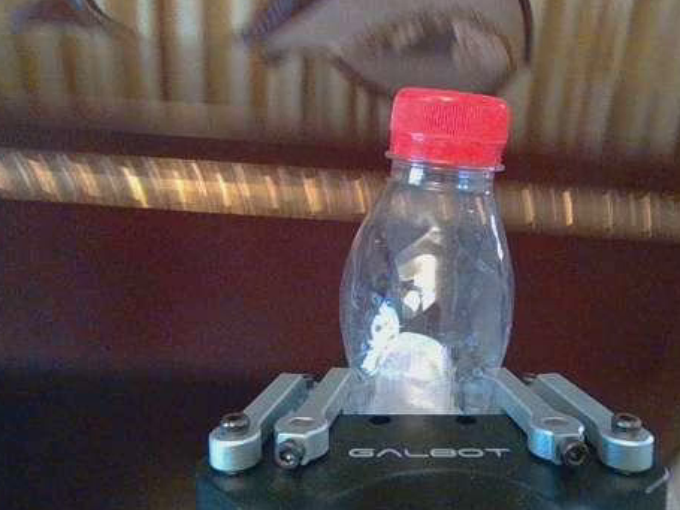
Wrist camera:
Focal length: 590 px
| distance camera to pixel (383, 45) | 1.53 m |
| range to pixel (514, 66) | 1.58 m |
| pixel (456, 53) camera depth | 1.51 m |
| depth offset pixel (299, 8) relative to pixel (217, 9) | -0.48 m |
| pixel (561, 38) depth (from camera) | 2.27 m |
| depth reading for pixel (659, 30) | 2.24 m |
